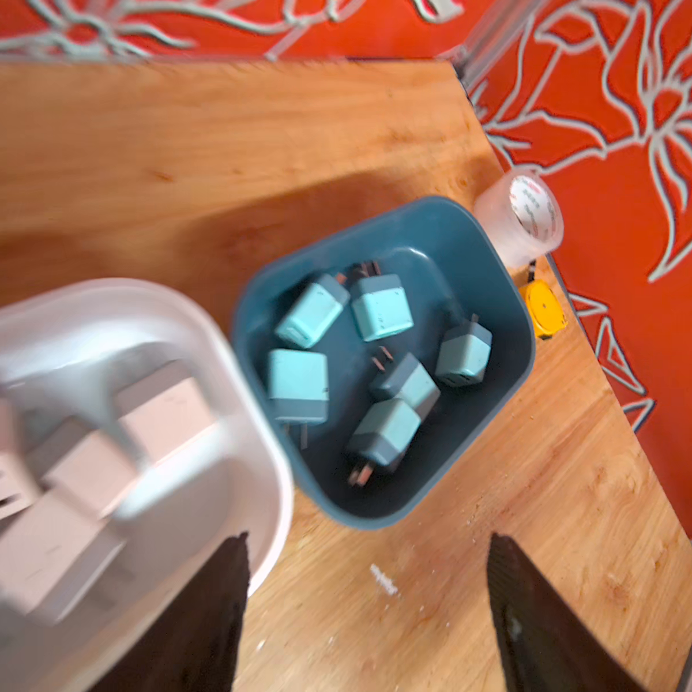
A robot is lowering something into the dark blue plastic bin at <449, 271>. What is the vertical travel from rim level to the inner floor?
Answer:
2.5 inches
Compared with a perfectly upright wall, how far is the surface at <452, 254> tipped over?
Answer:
5 degrees
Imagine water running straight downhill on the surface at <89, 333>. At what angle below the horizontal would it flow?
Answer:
78 degrees
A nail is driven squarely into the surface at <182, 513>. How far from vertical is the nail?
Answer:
1 degree
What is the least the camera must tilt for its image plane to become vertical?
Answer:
59 degrees
